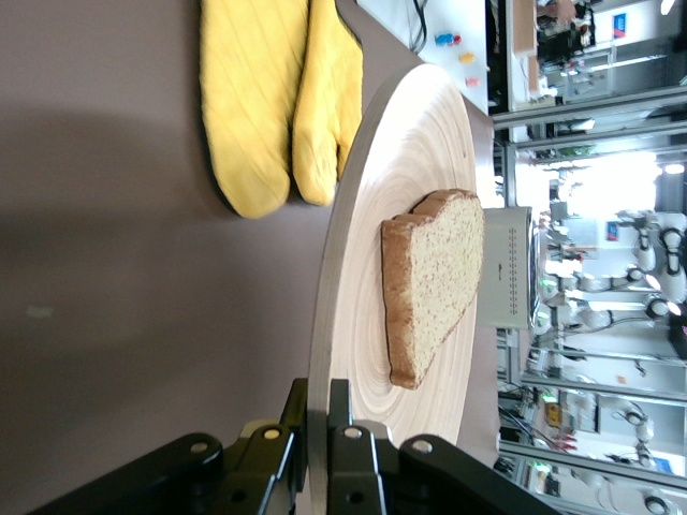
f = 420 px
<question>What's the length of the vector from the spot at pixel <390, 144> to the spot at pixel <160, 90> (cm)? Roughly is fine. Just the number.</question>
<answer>17</answer>
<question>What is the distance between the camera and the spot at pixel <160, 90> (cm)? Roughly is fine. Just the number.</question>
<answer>28</answer>
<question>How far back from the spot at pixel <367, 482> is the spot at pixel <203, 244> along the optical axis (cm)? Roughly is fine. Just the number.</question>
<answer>23</answer>
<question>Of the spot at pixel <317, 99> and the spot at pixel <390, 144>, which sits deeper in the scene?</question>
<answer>spot at pixel <317, 99></answer>
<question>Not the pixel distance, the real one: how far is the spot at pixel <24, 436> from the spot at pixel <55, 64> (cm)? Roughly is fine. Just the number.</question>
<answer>20</answer>
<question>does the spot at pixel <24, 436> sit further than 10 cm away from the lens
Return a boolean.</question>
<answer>True</answer>
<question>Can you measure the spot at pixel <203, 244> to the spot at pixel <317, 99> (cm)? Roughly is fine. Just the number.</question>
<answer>18</answer>
